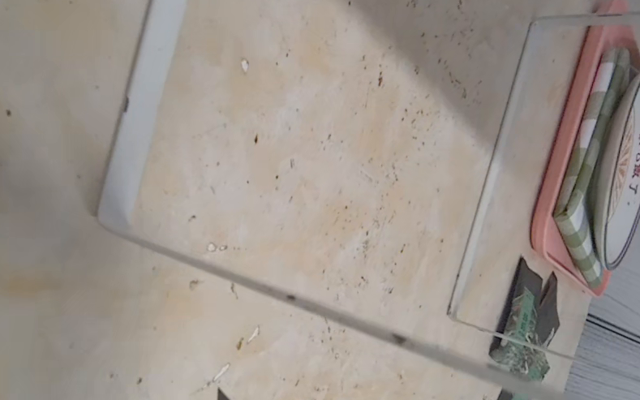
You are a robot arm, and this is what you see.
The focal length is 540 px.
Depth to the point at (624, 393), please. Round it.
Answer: Maybe 74 centimetres.
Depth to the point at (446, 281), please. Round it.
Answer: Maybe 38 centimetres.
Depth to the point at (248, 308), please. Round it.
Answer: Maybe 23 centimetres.
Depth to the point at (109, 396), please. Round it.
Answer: Maybe 18 centimetres.
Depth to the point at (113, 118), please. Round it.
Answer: Maybe 17 centimetres.
